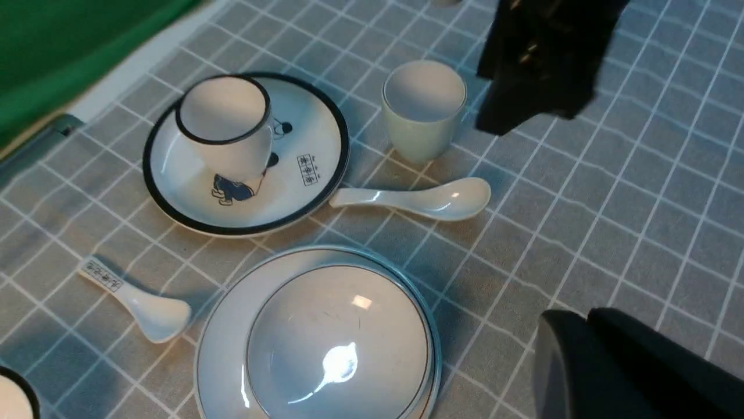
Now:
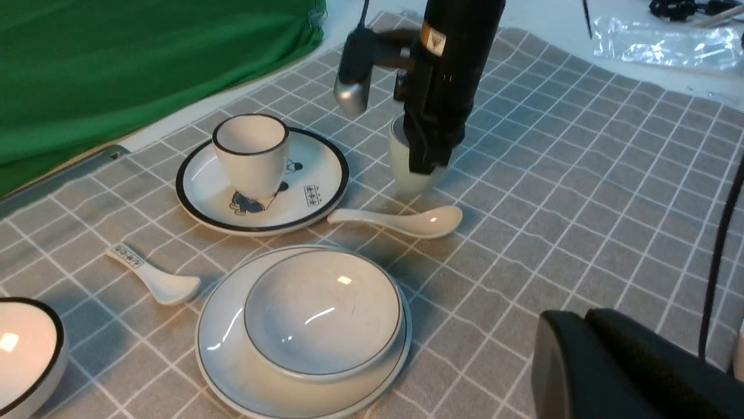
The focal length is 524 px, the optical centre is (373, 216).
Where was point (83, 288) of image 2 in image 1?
[59, 321]
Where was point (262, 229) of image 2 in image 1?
[254, 229]
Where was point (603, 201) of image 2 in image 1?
[654, 144]
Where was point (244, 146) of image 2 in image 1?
[217, 127]
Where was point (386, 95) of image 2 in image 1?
[383, 4]
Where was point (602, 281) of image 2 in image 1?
[654, 260]
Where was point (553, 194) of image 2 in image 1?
[595, 140]
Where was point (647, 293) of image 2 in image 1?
[707, 271]
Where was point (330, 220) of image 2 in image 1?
[333, 204]
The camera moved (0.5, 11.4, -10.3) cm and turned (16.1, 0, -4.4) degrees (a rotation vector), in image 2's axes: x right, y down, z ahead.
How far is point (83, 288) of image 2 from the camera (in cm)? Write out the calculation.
Match in image 1: (59, 321)
Lens distortion: small
With the camera's turn undone = (59, 321) rotated by (-16.1, 0, 4.4) degrees = (15, 459)
Shift in y = 459 - 288 = 171 px
Pixels from centre = 459 - 216 = 243 px
Depth = (focal length * move down - pixels from centre * move ahead) / shift = (524 * 11.4 - 243 * (-10.3)) / 171 = (5973.6 - (-2502.9)) / 171 = 8476.5 / 171 = 49.6 cm
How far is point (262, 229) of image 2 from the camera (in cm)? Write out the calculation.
Match in image 1: (254, 229)
Lens distortion: small
With the camera's turn undone = (254, 229) rotated by (-16.1, 0, 4.4) degrees = (242, 371)
Shift in y = 371 - 229 = 142 px
Pixels from centre = 371 - 216 = 155 px
Depth = (focal length * move down - pixels from centre * move ahead) / shift = (524 * 11.4 - 155 * (-10.3)) / 142 = (5973.6 - (-1596.5)) / 142 = 7570.1 / 142 = 53.3 cm
